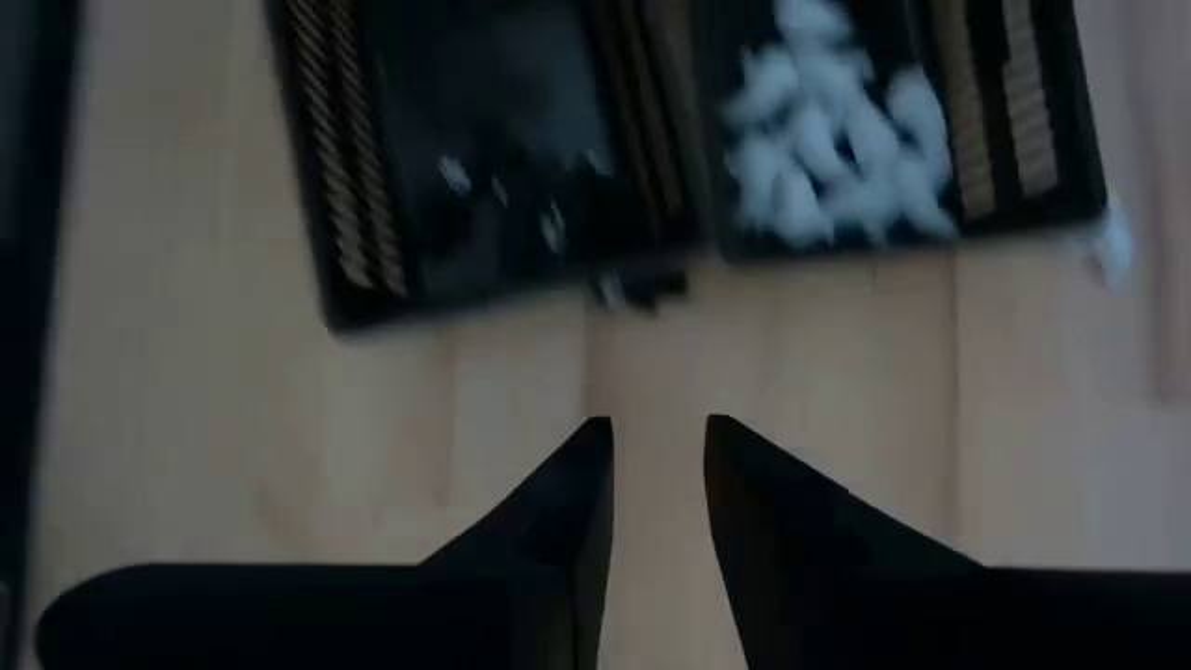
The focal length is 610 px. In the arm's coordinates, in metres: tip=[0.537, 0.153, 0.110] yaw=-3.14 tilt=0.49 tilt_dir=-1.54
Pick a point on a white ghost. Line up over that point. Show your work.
White ghost: at (771, 75)
Where the gripper would land: (628, 430)
Error right in the image ≈ 0.051 m
Error up in the image ≈ 0.127 m
Image right, in the arm's axes = (cos(yaw), sin(yaw)) = (cos(-3.14), sin(-3.14)) = (-1.000, -0.002)
Image up, in the arm's axes = (-sin(yaw), cos(yaw)) = (0.002, -1.000)
Move = error right * image right + error up * image up = 0.051 * (-1.000, -0.002) + 0.127 * (0.002, -1.000) = (-0.051, -0.127) m
New position = tip + move = (0.537, 0.153) + (-0.051, -0.127) = (0.486, 0.026) m
Distance to move = sqrt((-0.051)^2 + (-0.127)^2) = 0.137 m
Lined up before the move (within 0.02 m)? 0.137 >= 0.02, so no
